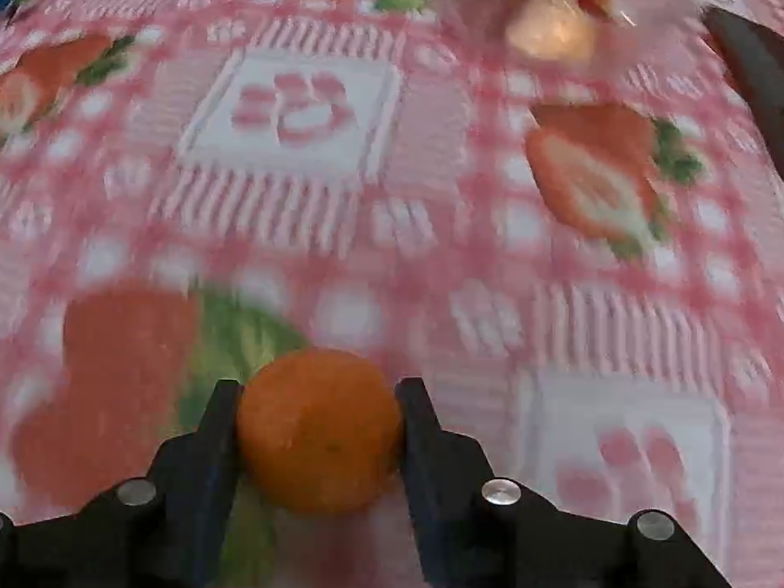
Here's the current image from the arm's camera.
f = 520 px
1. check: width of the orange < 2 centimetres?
Nope.
